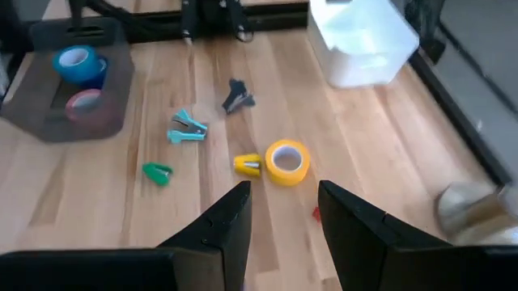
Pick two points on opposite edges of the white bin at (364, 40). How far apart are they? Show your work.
Actual span ≈ 17.6 cm
Edge pixels: (312, 43), (418, 43)
Span in pixels = 418 − 312 = 106 px
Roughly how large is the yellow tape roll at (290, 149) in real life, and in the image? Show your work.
Actual span ≈ 6.3 cm
Edge pixels: (287, 140), (287, 185)
Span in pixels = 185 − 140 = 45 px
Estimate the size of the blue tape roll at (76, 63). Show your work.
Actual span ≈ 6.2 cm
Edge pixels: (59, 73), (96, 54)
Span in pixels = √((96 − 59)² + (73 − 54)²) = 42 px
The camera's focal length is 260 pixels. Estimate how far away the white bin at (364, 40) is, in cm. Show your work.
Distance = focal length × actual span / span in pixels = 260 × 17.6 / 106 = 43.2 cm
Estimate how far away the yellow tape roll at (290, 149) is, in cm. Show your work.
Distance = focal length × actual span / span in pixels = 260 × 6.3 / 45 = 36.4 cm
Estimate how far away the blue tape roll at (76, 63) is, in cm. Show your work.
Distance = focal length × actual span / span in pixels = 260 × 6.2 / 42 = 38.4 cm
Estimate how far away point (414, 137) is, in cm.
40.7
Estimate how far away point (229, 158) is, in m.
0.38
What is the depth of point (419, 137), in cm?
40.7
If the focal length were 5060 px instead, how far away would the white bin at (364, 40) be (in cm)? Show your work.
Distance = focal length × actual span / span in pixels = 5060 × 17.6 / 106 = 840.2 cm
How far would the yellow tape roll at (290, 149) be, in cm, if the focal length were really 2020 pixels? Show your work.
Distance = focal length × actual span / span in pixels = 2020 × 6.3 / 45 = 282.8 cm
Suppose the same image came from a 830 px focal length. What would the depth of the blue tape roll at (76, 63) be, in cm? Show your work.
Distance = focal length × actual span / span in pixels = 830 × 6.2 / 42 = 122.5 cm
